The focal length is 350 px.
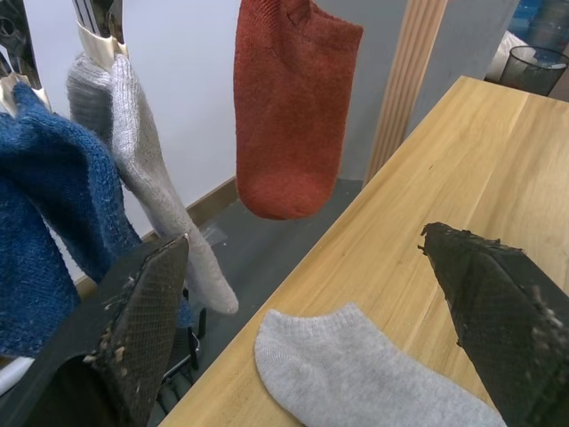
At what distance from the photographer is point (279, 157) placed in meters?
0.27

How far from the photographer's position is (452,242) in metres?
0.09

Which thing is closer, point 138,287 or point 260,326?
point 138,287

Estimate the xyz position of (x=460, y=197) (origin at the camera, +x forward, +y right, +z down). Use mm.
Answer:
(333, 173, -14)

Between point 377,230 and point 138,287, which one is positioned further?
point 377,230

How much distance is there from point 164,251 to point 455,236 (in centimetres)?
7.5

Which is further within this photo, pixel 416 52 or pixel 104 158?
pixel 416 52

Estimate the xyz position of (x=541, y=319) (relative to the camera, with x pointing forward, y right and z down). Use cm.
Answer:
(6.1, 4.7, 1.9)

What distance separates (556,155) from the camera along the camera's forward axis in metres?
0.39

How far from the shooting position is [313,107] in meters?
0.24

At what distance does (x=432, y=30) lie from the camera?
42.4 cm

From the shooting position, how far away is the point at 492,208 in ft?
1.06

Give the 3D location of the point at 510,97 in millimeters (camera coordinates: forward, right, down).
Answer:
(482, 323, -160)

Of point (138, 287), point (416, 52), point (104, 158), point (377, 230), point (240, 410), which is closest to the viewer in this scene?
point (138, 287)

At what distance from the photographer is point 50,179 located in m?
0.12

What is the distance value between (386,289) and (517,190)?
0.19 meters

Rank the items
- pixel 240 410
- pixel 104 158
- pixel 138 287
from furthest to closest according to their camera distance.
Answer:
pixel 240 410, pixel 104 158, pixel 138 287

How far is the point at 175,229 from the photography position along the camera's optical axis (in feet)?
0.48

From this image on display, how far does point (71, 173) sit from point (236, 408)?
15.4 cm

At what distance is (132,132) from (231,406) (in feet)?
0.52

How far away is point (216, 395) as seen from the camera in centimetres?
20.2

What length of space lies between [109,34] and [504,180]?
0.37 m

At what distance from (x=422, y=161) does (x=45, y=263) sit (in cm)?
34.8
